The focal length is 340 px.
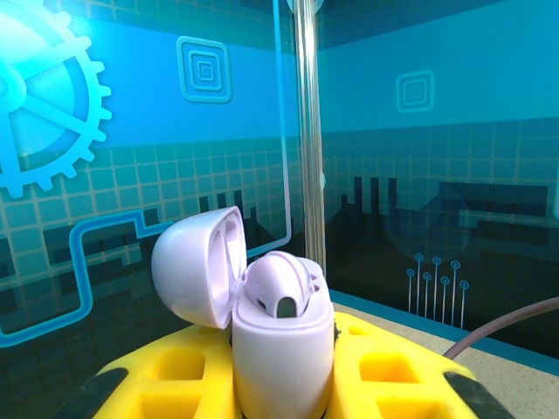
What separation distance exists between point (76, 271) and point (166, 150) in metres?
0.246

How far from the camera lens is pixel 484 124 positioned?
59.7 cm

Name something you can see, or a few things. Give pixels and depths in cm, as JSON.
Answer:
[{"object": "case", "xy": [284, 358], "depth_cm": 6.1}, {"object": "post", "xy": [307, 131], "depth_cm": 84.1}]

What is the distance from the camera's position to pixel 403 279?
764mm

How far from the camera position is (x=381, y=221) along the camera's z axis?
77.7cm

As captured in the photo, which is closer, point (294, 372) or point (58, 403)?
point (294, 372)

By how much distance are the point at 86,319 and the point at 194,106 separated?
409 mm

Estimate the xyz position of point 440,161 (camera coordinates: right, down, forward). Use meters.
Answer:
(0.315, -0.092, 0.661)

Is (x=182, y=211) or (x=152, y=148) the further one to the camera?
(x=182, y=211)

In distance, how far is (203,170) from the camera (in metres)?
0.666

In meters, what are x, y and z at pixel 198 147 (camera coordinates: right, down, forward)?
(-0.155, -0.119, 0.654)

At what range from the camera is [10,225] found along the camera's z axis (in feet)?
1.498

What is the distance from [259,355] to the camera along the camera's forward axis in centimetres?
6.2

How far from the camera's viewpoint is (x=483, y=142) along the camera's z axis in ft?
1.978

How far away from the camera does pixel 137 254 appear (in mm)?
585

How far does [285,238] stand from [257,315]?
785mm

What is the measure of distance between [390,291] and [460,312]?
15.3 centimetres

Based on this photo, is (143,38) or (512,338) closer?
(143,38)
